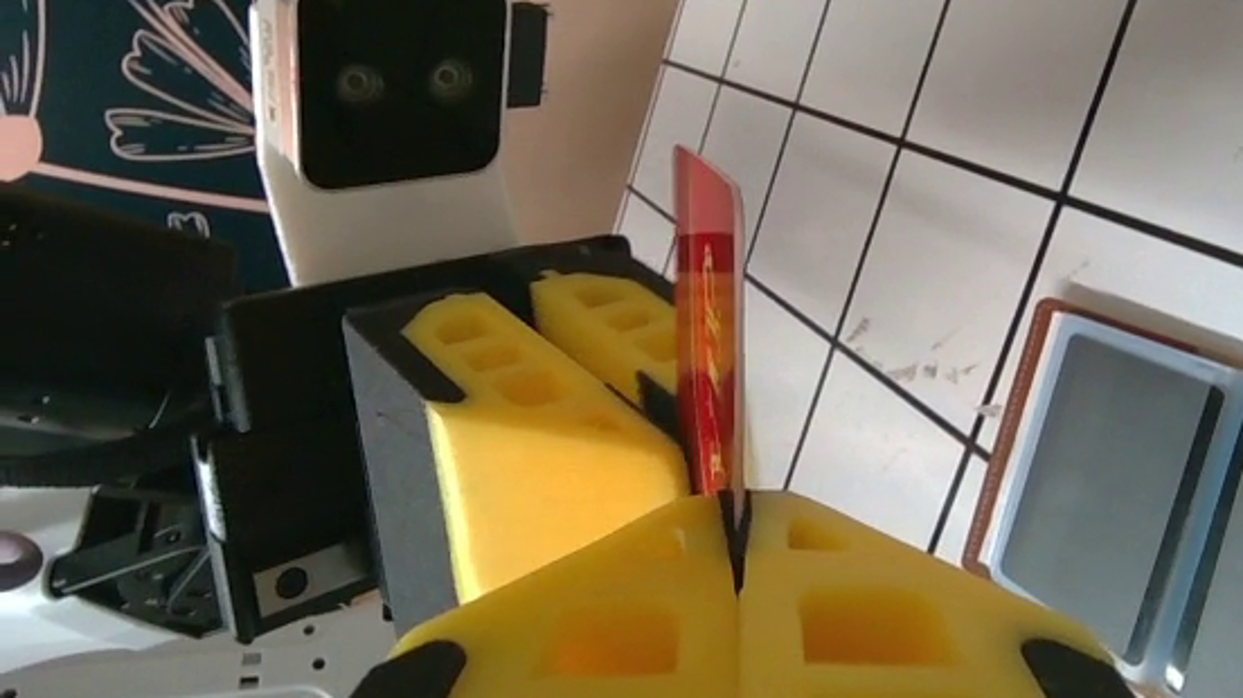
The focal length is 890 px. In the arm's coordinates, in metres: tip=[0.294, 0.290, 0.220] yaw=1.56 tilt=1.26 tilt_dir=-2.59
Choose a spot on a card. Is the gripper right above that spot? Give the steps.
Card: at (712, 320)
Where the gripper would land: right of the image
Error right in the image ≈ 0.013 m (measured in the arm's xy plane; from this camera angle, the point appears left of the landing spot)
Error up in the image ≈ 0.019 m
Image right, in the arm's axes = (cos(yaw), sin(yaw)) = (cos(1.56), sin(1.56)) = (0.011, 1.000)
Image up, in the arm's axes = (-sin(yaw), cos(yaw)) = (-1.000, 0.011)
Move = error right × image right + error up × image up = 0.013 × (0.011, 1.000) + 0.019 × (-1.000, 0.011) = (-0.019, 0.013) m
New position = tip + move = (0.294, 0.290) + (-0.019, 0.013) = (0.275, 0.303) m
Length of the move = √((-0.019)² + 0.013²) = 0.023 m
Lined up (within 0.02 m)? 0.023 ≥ 0.02, so no
